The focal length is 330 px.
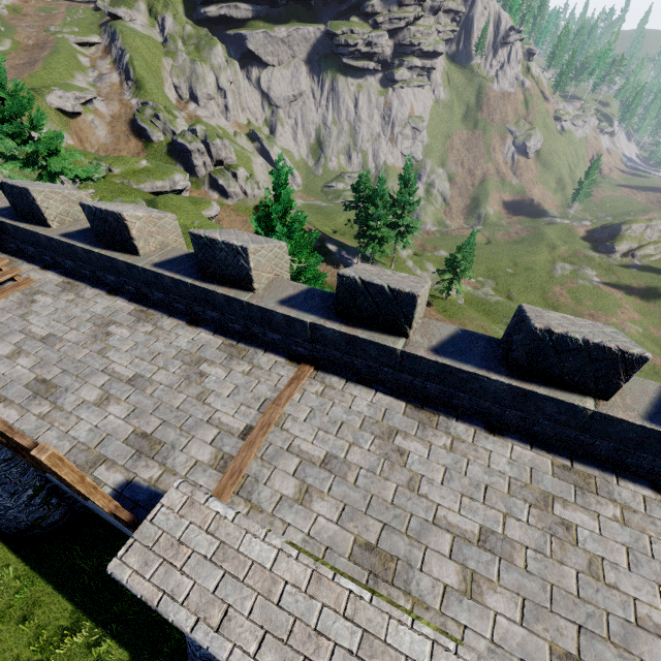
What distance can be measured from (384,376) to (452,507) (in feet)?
7.22

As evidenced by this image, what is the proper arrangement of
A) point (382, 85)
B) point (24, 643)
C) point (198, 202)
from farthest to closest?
point (382, 85) > point (198, 202) > point (24, 643)

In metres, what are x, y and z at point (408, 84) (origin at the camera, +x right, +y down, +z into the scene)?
(17.43, -55.06, 73.88)

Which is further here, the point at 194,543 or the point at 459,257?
the point at 459,257

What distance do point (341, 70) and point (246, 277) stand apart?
84.6 m

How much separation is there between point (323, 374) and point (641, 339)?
61.4 metres

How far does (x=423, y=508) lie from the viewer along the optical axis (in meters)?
4.52

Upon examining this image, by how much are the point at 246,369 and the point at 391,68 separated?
90286 millimetres

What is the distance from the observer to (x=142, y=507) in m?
4.50

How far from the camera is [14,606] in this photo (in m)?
9.32

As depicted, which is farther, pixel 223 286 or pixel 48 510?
pixel 48 510

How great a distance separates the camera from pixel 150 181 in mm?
34844

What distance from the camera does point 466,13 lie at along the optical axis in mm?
77438

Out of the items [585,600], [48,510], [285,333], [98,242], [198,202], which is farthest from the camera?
[198,202]

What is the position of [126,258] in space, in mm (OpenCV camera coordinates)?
(-4422, -1556, 7164)

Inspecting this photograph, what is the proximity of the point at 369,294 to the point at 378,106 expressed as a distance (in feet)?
279

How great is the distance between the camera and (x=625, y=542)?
4.25m

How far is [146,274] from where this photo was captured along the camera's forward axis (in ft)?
23.1

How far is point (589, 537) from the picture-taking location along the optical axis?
14.1ft

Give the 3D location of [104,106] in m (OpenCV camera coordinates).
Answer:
(-33.86, -33.55, 49.59)

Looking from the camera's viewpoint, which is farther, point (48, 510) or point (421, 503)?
point (48, 510)

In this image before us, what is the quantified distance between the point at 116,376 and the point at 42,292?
12.8 ft

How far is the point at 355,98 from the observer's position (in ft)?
238
